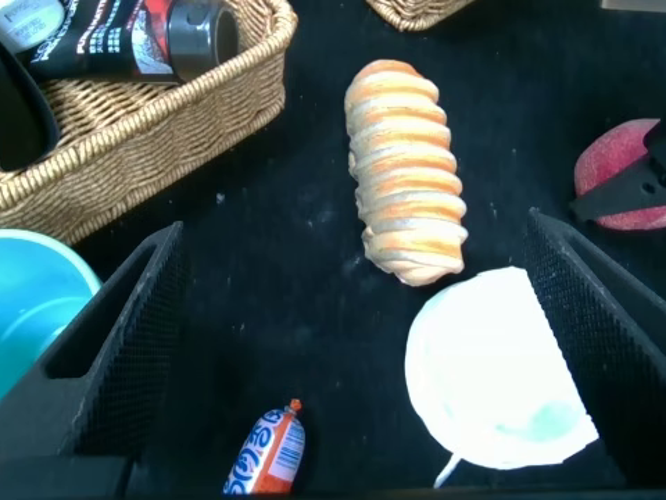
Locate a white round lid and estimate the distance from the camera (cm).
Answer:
[493, 368], 25.0 cm

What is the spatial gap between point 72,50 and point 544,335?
1.060 ft

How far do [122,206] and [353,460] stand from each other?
0.188 m

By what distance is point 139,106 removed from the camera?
27.8 cm

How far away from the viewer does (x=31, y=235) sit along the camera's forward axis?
153 mm

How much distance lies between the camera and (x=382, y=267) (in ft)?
0.822

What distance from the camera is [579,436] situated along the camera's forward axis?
9.51 inches

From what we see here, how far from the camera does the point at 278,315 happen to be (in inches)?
9.88

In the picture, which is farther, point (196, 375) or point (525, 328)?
point (525, 328)

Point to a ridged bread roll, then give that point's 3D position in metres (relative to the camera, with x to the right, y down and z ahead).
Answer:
[407, 165], at (0.041, -0.047, 0.251)

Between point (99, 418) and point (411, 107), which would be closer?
point (99, 418)

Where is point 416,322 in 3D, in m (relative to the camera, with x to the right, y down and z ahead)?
(0.048, 0.042, 0.257)

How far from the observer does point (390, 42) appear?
13.12 inches

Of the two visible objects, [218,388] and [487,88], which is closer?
[218,388]

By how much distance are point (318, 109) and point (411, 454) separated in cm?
22.0

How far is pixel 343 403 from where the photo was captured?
240 millimetres

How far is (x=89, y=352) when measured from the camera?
0.259 feet

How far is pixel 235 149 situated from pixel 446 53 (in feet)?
0.583

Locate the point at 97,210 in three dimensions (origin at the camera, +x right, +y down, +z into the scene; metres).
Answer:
(-0.128, -0.022, 0.239)

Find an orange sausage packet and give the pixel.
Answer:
(268, 452)
